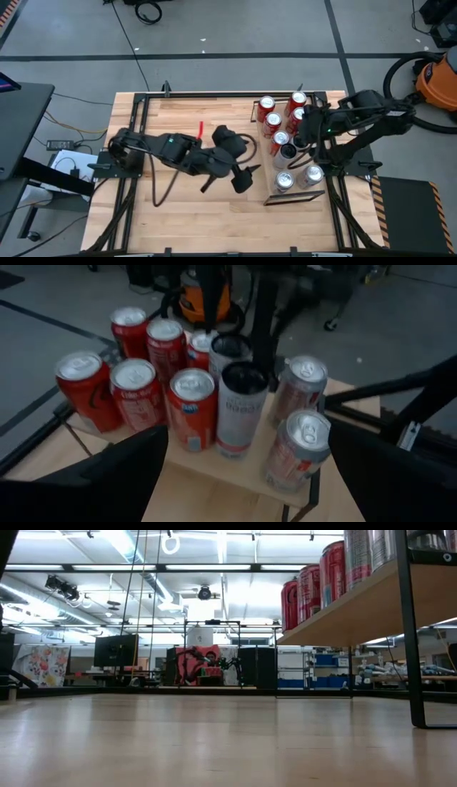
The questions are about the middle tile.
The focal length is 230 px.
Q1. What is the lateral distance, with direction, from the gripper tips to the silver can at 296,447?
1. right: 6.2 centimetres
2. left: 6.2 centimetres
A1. 1.

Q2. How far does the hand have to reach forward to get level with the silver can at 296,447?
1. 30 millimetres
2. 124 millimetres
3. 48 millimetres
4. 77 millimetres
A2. 2.

